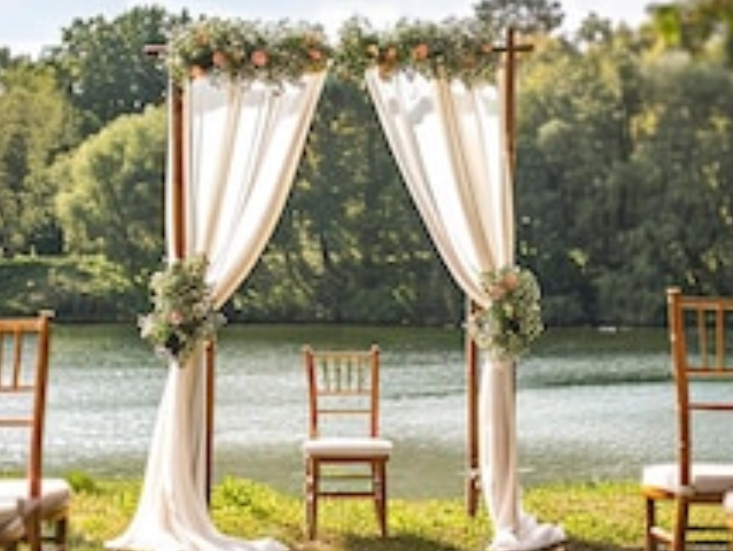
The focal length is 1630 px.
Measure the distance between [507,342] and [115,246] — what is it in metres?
23.3

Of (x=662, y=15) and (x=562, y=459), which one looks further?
(x=562, y=459)

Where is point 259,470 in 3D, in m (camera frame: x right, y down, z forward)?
(-0.85, 1.54, 13.07)

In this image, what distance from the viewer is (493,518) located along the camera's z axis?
761 centimetres

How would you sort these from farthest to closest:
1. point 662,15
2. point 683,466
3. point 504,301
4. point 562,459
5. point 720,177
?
point 720,177
point 562,459
point 504,301
point 662,15
point 683,466

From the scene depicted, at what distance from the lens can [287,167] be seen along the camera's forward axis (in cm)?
768

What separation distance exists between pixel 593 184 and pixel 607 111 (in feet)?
5.05

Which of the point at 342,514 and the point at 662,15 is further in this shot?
the point at 342,514

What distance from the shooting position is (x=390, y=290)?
28.6m

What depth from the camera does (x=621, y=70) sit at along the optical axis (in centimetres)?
2771

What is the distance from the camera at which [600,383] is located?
2010 centimetres

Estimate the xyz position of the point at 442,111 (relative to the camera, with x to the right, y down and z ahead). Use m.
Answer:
(0.36, -0.79, 7.81)

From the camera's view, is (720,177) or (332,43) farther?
(720,177)

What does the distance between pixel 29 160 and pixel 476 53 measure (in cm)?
2978

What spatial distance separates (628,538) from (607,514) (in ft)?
2.35

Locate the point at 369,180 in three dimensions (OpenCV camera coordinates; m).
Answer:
(0.06, -1.68, 28.83)

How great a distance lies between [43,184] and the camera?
115 ft

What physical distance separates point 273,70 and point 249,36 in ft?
0.65

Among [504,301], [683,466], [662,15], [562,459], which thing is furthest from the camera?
[562,459]

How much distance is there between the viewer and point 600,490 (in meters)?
9.42

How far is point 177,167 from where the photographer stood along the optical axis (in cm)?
763

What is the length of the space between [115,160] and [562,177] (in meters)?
8.91

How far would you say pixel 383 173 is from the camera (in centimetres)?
2900
